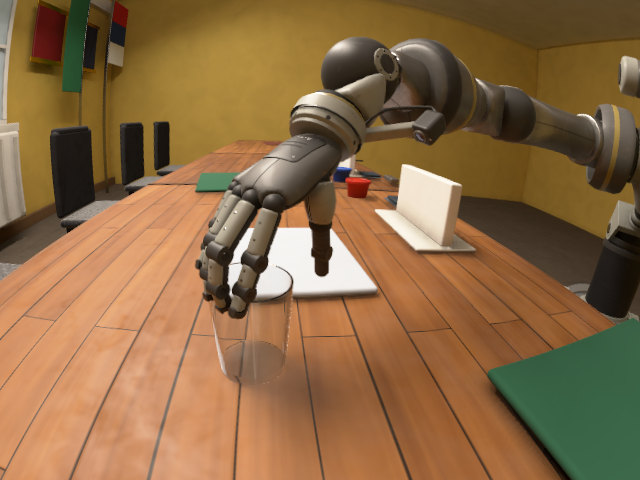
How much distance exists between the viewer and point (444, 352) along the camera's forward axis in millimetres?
319

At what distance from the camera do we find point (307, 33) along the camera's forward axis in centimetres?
437.4

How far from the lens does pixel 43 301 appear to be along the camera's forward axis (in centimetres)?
32.1

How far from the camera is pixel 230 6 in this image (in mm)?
4047

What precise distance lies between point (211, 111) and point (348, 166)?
13.332ft

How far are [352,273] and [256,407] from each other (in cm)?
26.3

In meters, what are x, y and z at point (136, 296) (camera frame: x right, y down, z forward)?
(-0.238, 0.073, 0.373)

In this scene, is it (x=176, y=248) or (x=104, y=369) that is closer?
(x=104, y=369)

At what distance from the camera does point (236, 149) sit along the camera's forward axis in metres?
2.430

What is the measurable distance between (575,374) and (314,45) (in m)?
5.283

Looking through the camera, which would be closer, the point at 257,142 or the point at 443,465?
the point at 443,465

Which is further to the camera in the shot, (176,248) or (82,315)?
(176,248)

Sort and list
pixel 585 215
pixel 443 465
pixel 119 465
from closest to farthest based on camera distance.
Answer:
pixel 119 465
pixel 443 465
pixel 585 215

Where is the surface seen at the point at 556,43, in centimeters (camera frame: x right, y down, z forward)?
(433.3, -360.0, 409.4)

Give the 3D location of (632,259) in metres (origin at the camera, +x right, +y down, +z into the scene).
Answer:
(0.846, 0.053, 0.594)

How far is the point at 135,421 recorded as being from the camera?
201 millimetres

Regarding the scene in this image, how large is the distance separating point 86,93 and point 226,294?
513.0cm

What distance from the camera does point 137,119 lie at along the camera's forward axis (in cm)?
446.3

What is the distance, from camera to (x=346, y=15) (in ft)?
14.192

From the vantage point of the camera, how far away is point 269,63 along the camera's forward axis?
14.693 feet

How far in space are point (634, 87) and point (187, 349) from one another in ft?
2.760

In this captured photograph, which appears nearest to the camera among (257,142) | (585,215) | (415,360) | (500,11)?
(415,360)

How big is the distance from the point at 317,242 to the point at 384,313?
17.5 centimetres
